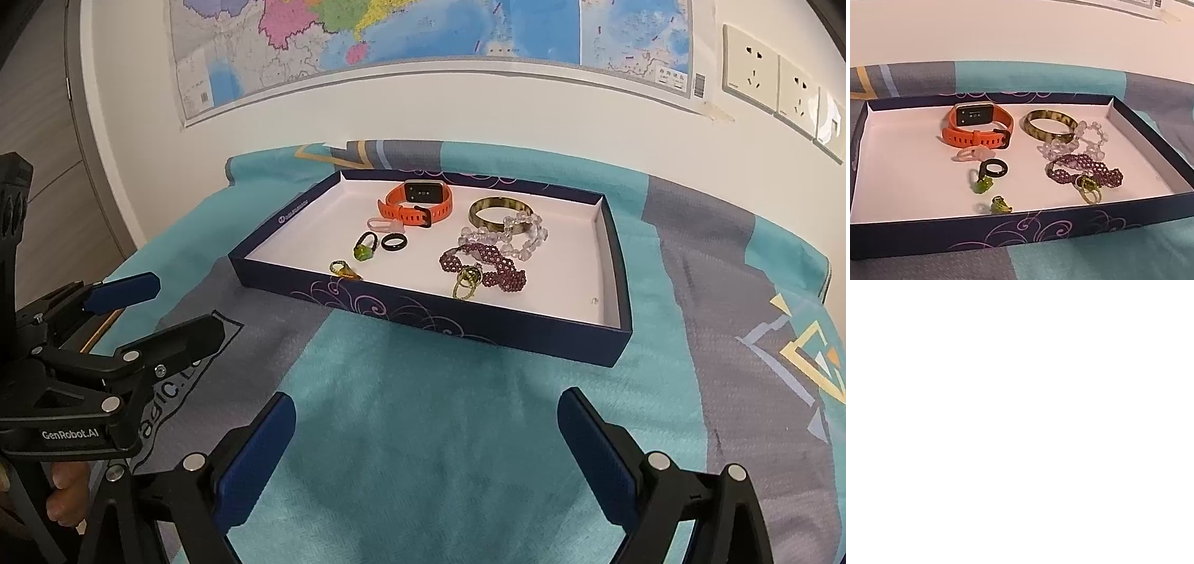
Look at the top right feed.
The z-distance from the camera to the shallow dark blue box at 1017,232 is 20cm.
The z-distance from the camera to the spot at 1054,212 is 20cm.
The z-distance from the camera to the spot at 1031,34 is 42cm.
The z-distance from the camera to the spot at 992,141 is 30cm.
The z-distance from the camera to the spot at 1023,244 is 21cm.
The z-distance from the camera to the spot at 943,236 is 18cm.
